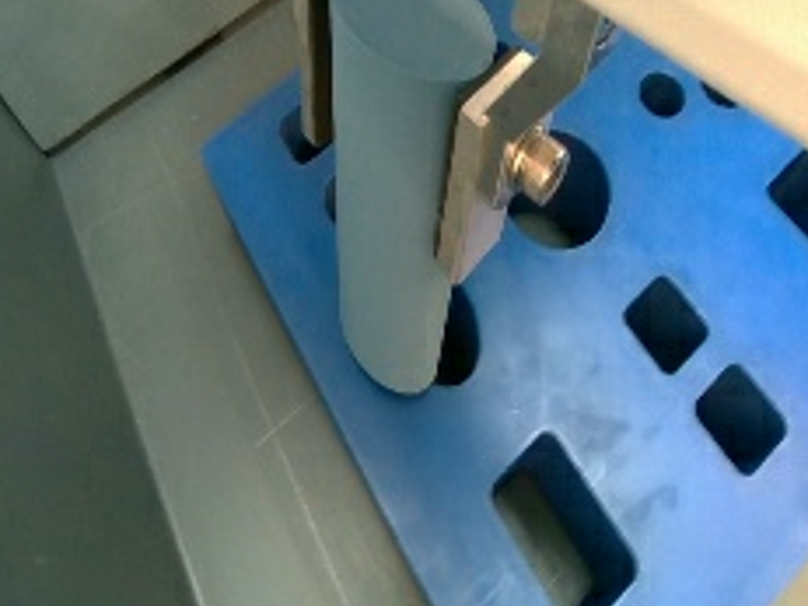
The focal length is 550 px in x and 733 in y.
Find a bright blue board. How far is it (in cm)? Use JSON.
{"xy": [711, 544], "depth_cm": 17.1}
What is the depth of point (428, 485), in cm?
18.6
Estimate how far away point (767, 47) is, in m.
0.057
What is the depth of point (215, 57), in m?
0.326
